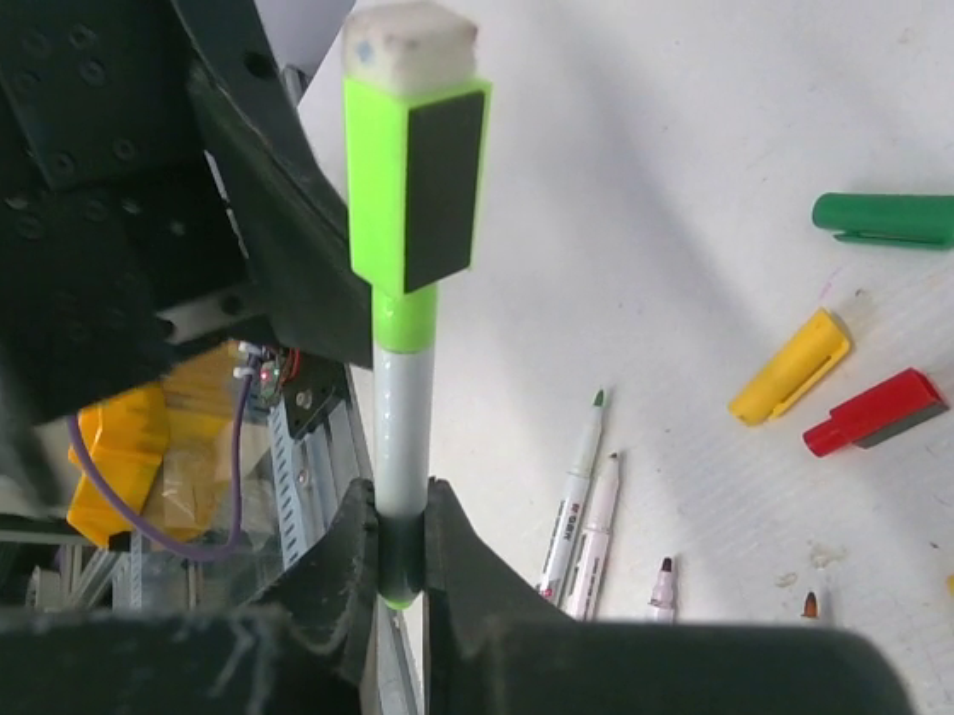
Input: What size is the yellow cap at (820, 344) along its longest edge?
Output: Somewhere around 4.0 centimetres.
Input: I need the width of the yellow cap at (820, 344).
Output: Around 1.4 centimetres across.
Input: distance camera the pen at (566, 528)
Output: About 26.8 centimetres from the camera.
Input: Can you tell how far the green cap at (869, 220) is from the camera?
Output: Its depth is about 19.5 centimetres.
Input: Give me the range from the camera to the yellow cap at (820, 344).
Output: Roughly 19.9 centimetres from the viewpoint.
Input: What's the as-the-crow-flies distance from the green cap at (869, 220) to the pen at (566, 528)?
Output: I get 14.7 centimetres.
